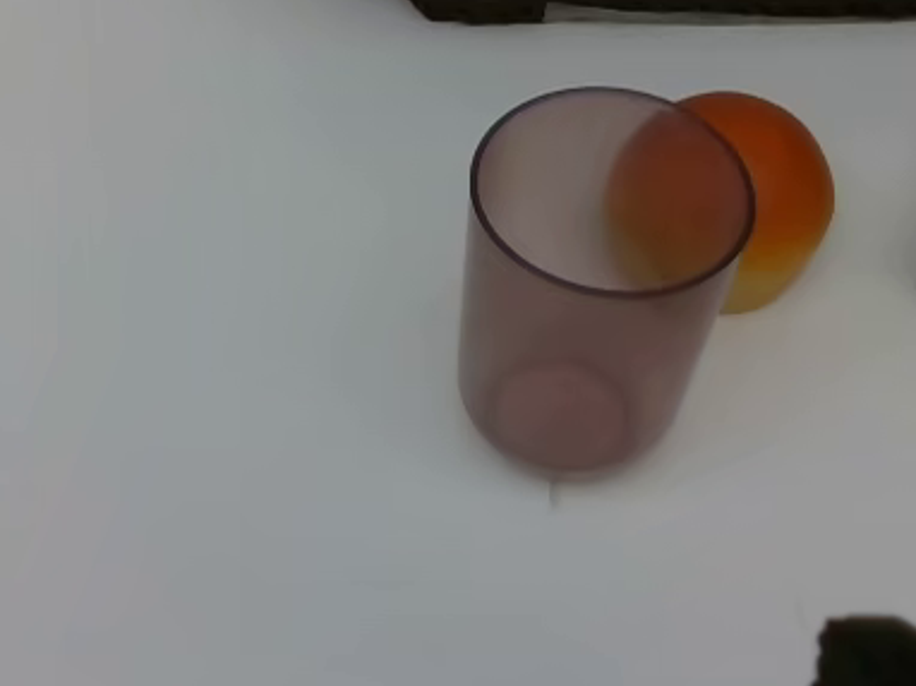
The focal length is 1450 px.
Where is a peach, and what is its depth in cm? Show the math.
Position in the image: (787, 190)
Edge pixels: (749, 94), (787, 287)
Size in pixels = sqrt((787 - 749)^2 + (287 - 94)^2) = 197 px
True size ≈ 6.1 cm
Distance = focal length * true size / size in pixels = 1450 * 6.1 / 197 = 44.9 cm
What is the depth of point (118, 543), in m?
0.42
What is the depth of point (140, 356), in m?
0.46
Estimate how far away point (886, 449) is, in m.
0.43
